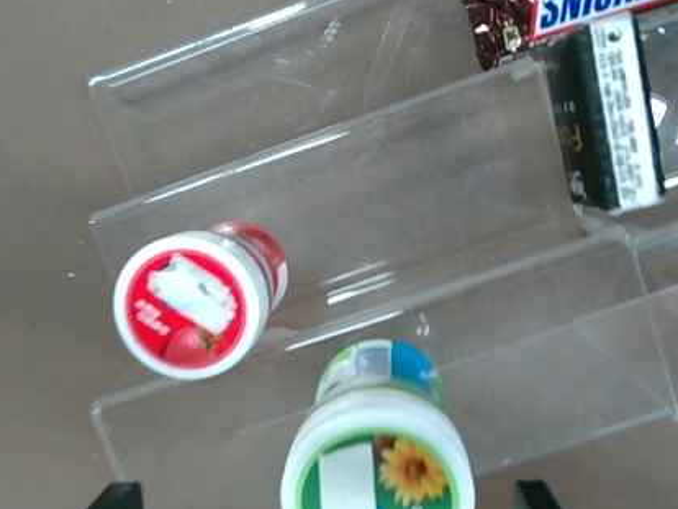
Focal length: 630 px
How far is the point at 27,467 from me, looking through this camera?
=> About 43.5 cm
Less than 14 cm from the camera: is that where the point at 348,445 is?
=> No
Work out how far the point at 632,190 is from the camera's viewpoint.
=> About 24.4 cm
Report the depth value at the point at 12,352.
=> About 42.5 cm
How far is the point at 12,352 from the point at 348,445?
=> About 33.3 cm
How do the point at 587,354 and the point at 343,472 compare, which is closer to the camera?
=> The point at 343,472
